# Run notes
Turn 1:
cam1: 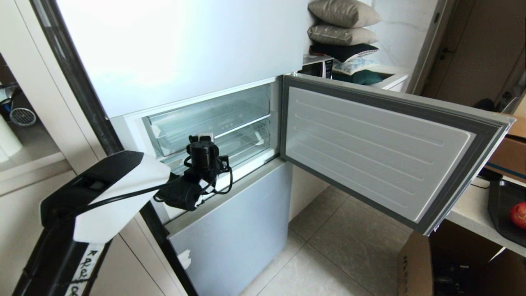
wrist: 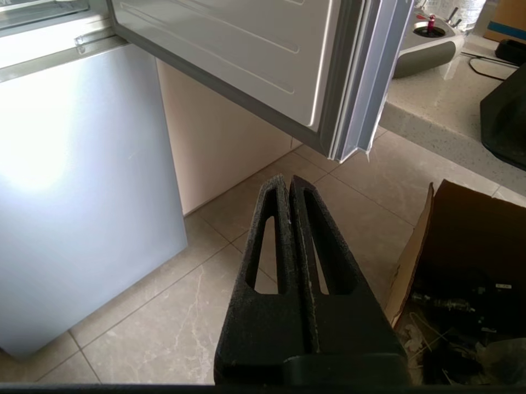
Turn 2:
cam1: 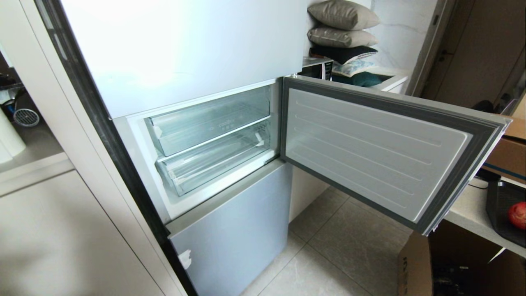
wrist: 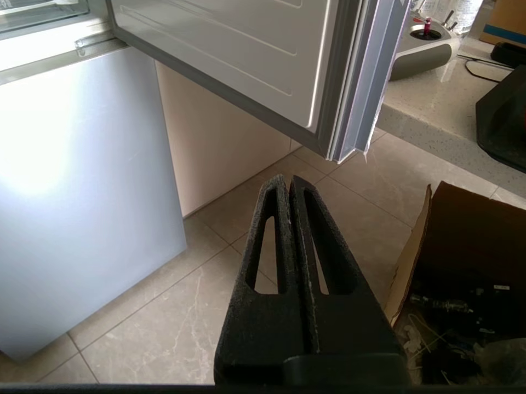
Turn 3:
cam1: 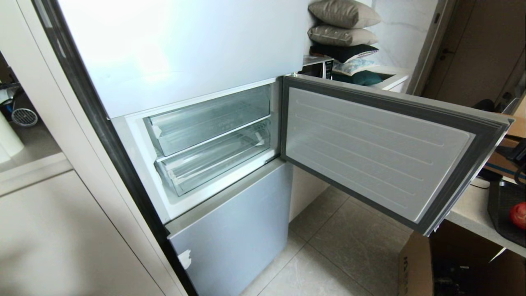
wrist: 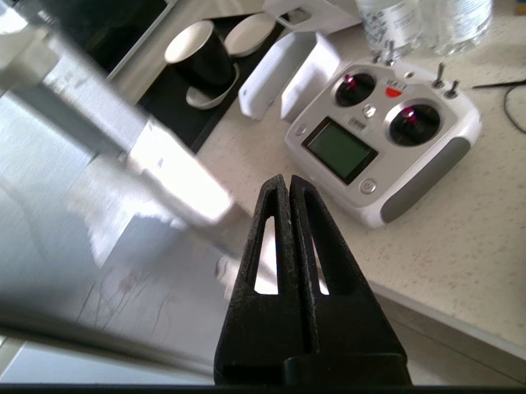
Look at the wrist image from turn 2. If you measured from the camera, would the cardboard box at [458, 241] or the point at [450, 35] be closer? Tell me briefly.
Looks like the point at [450, 35].
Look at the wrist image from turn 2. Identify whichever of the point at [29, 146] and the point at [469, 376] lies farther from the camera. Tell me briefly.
the point at [469, 376]
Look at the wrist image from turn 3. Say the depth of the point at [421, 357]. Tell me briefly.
Close to 40.4 inches.
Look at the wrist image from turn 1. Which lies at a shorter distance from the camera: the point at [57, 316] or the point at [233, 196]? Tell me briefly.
The point at [57, 316], it seems.
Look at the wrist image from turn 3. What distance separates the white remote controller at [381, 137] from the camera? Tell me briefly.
14.4 inches, roughly.
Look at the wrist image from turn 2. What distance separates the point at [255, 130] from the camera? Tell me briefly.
Its depth is about 54.4 inches.
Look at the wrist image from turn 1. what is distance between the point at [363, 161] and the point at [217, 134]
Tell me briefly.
That's roughly 32.6 inches.
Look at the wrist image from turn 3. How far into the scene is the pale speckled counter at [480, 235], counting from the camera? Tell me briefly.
Around 12.8 inches.
